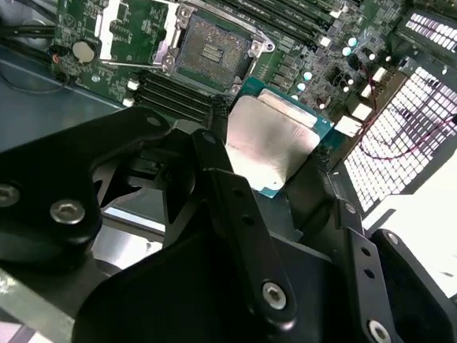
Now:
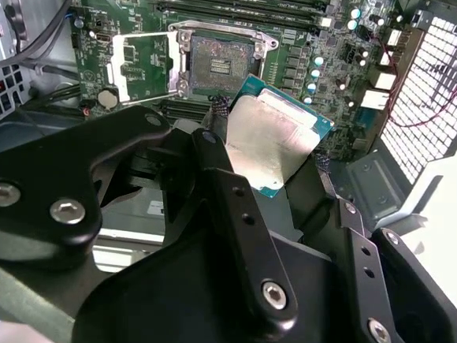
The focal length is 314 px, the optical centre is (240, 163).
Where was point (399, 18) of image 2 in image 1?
[387, 58]
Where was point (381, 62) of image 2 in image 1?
[362, 93]
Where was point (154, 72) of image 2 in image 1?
[142, 39]
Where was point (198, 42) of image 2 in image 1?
[197, 23]
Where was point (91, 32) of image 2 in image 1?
out of view
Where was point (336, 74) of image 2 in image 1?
[319, 93]
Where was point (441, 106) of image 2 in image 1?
[408, 147]
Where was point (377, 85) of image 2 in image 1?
[353, 113]
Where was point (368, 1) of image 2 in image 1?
[365, 34]
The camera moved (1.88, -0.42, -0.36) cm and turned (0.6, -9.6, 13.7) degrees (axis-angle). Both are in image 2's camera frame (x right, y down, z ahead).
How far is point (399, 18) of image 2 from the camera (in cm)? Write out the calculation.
In image 1: (387, 58)
Lens distortion: small
Corrected for the turn = (387, 58) rotated by (-0.6, 9.6, -13.7) degrees = (423, 11)
Shift in x = 423 - 399 = 24 px
Pixels from centre = 423 - 240 = 183 px
Depth = (focal length · move right - pixels from centre · move ahead) / shift = (314 · 1.88 - 183 · (-0.36)) / 24 = (590.32 - (-65.88)) / 24 = 656.2 / 24 = 27.3 cm
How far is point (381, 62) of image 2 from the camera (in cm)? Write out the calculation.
In image 1: (362, 93)
Lens distortion: small
Corrected for the turn = (362, 93) rotated by (-0.6, 9.6, -13.7) degrees = (404, 55)
Shift in x = 404 - 381 = 23 px
Pixels from centre = 404 - 240 = 164 px
Depth = (focal length · move right - pixels from centre · move ahead) / shift = (314 · 1.88 - 164 · (-0.36)) / 23 = (590.32 - (-59.04)) / 23 = 649.36 / 23 = 28.2 cm
